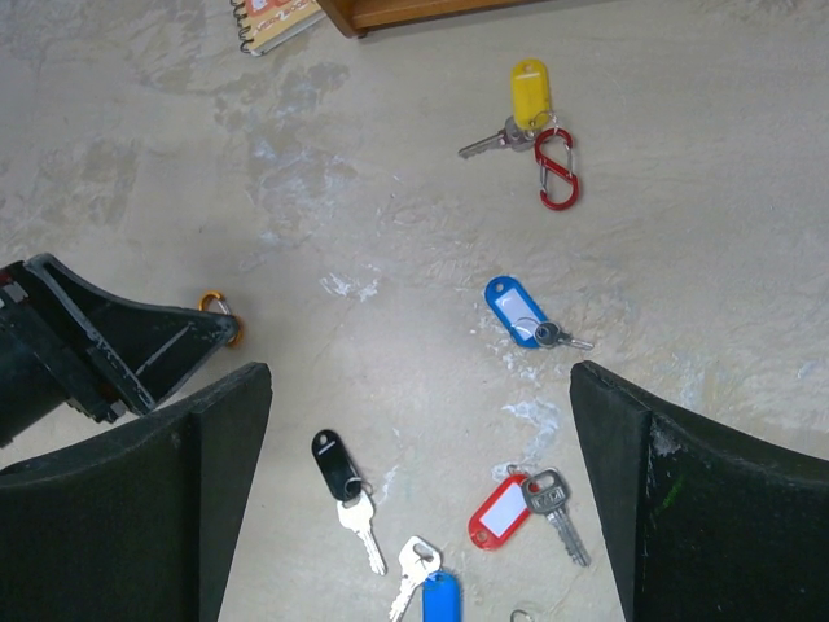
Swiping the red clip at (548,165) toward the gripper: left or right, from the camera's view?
Left.
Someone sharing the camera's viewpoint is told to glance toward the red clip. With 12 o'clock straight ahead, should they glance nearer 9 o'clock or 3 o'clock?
3 o'clock.
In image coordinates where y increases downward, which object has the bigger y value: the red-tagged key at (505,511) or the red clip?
The red-tagged key.
